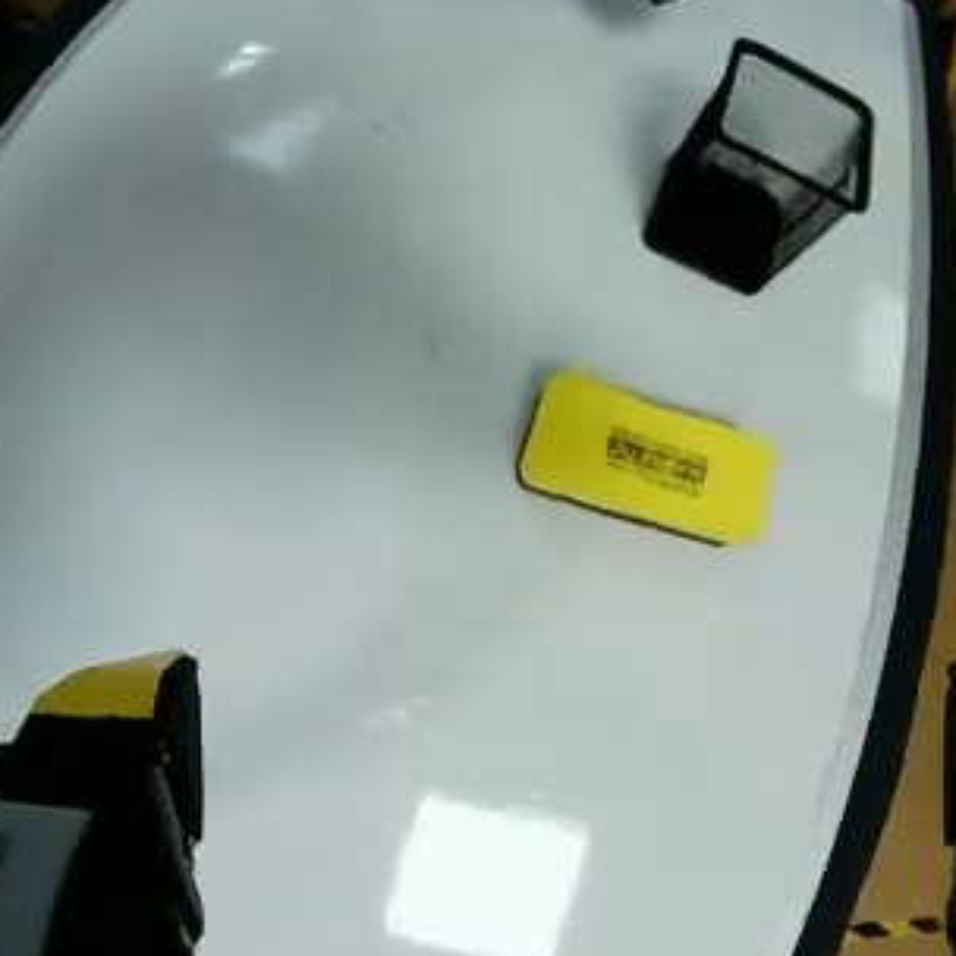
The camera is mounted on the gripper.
Can you estimate how wide the yellow eraser actually is in cm? Leave out the unit.
5.0
depth of the yellow eraser
Use cm. Leave out the unit.
27.9
